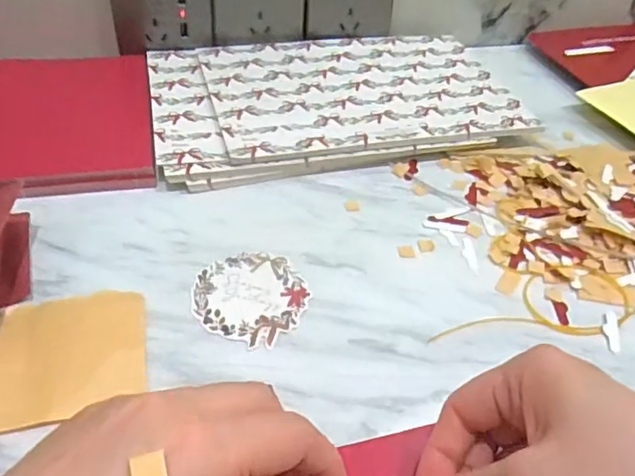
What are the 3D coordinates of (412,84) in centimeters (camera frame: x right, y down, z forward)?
(8.3, -13.4, 50.6)

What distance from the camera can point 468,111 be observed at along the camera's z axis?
480 mm

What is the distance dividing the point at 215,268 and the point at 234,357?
0.069m

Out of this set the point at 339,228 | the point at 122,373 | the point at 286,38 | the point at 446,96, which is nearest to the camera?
the point at 122,373

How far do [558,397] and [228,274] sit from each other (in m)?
0.206

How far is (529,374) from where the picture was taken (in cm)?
23.4

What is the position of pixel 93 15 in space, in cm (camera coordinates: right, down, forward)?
(-20.6, -20.5, 53.1)

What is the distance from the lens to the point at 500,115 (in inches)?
18.86

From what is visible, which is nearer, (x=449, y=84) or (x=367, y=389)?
(x=367, y=389)

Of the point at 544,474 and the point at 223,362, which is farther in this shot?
the point at 223,362

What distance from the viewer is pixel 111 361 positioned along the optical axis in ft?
1.009

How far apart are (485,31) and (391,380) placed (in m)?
0.442

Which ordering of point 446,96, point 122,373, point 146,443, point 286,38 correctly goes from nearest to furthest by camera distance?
point 146,443
point 122,373
point 446,96
point 286,38

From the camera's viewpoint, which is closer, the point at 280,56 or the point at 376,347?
the point at 376,347

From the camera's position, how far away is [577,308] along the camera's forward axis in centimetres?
35.7

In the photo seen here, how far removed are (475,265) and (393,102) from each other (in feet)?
0.563

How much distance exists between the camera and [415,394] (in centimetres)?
30.7

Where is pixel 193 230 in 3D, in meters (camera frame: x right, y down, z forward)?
(-0.083, -0.005, 0.386)

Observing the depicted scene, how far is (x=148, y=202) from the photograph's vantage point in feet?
1.314

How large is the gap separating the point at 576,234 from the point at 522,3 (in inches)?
12.36

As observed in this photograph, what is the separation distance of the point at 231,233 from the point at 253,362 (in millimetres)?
104

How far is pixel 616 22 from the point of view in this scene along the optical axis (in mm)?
646

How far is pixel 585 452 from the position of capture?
0.199 meters
